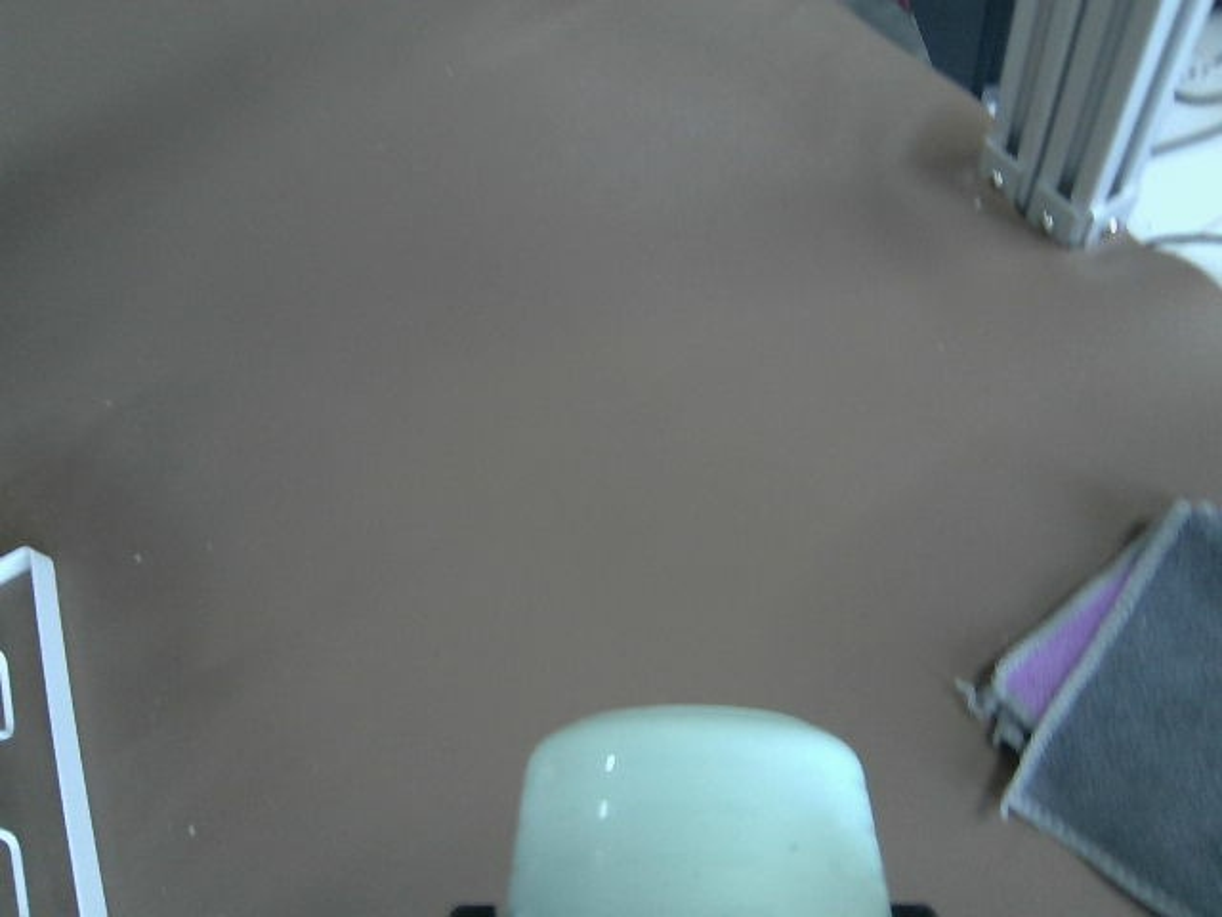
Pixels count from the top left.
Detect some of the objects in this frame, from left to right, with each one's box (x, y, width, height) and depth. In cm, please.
white plastic frame: [0, 546, 107, 371]; 37.7 cm
purple cloth: [997, 543, 147, 187]; 32.5 cm
gray cloth: [1002, 506, 220, 411]; 30.5 cm

